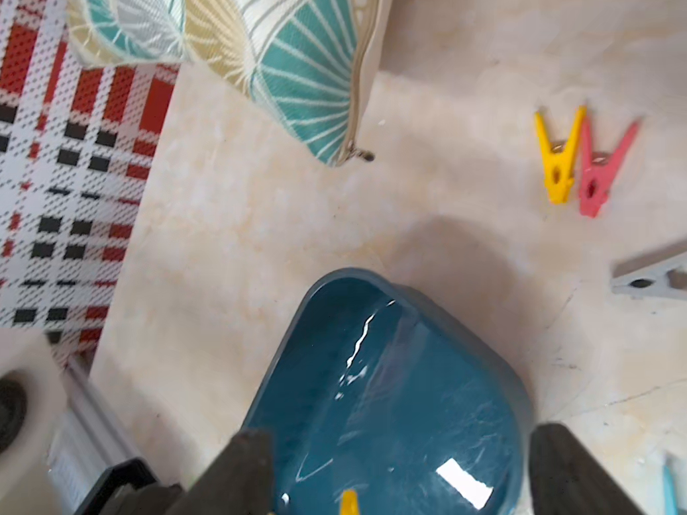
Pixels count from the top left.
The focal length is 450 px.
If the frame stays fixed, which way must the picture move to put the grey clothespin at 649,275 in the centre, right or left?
left
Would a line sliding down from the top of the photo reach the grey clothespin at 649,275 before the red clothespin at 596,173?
no
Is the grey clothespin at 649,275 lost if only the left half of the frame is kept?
yes
